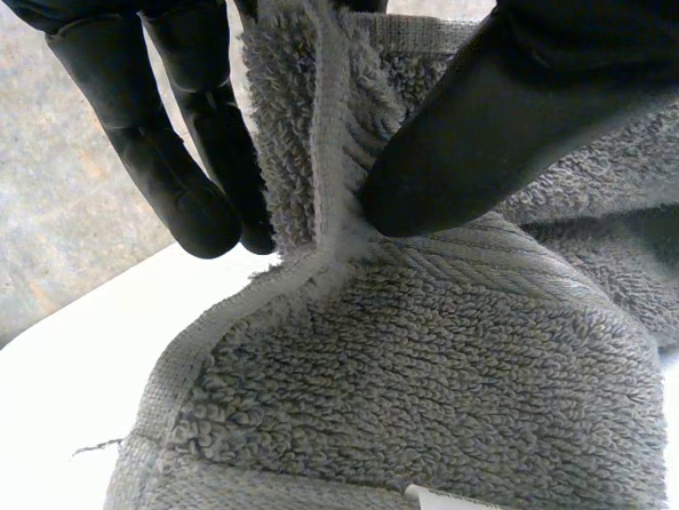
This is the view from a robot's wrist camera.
Prompt: What's the depth of the spot at 105,138 in this frame? Reply in plain English.
Response: The spot at 105,138 has a depth from the camera of 59.9 centimetres.

Prompt: quick q: the spot at 46,191 under 92 centimetres from the cam?
Response: yes

Prompt: Tell me if the spot at 101,424 is farther away than the spot at 120,284.
Response: no

Prompt: Estimate the camera's range to the spot at 477,2. Reply in plain English.
Response: The camera is separated from the spot at 477,2 by 72.7 centimetres.

Prompt: Could you tell me how far apart the spot at 105,138 and the spot at 46,191 really are? Reply in plain English.
Response: The spot at 105,138 and the spot at 46,191 are 10.6 centimetres apart.

